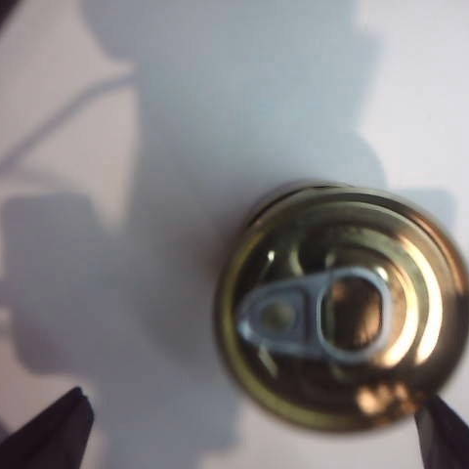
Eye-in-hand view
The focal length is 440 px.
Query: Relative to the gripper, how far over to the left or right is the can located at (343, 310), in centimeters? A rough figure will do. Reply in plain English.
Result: The lateral shift required before the jaws line up with the can located at (343, 310) is 2 centimeters right.
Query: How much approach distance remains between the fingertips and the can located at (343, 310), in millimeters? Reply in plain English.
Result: Projected onto the approach axis, the distance from the fingertips to the can located at (343, 310) comes to 7 millimeters.
